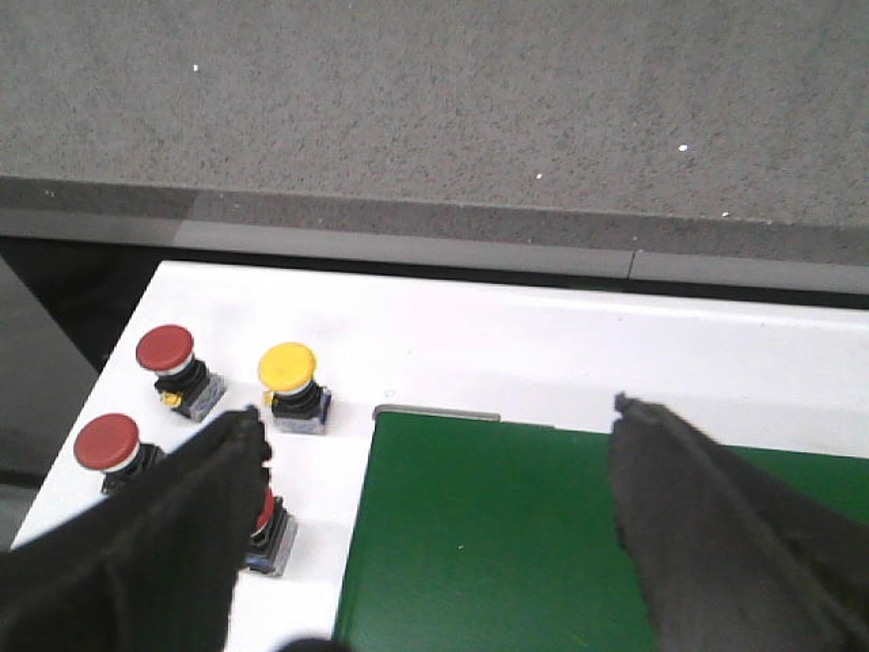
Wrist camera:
Would you say the yellow button near (288, 366) is wider than 2 centimetres? Return a boolean. -> True
Camera-to-yellow button near (288, 366) range? -> Approx. 43.6 centimetres.
The red button near (164, 347) width? -> Approx. 3.7 centimetres.
Could you estimate how far the red button near (164, 347) is from the camera? -> Approx. 45.0 centimetres.
Judging from the image, how far is the yellow button near (288, 366) from the red button near (164, 347)? -> Approx. 8.8 centimetres.
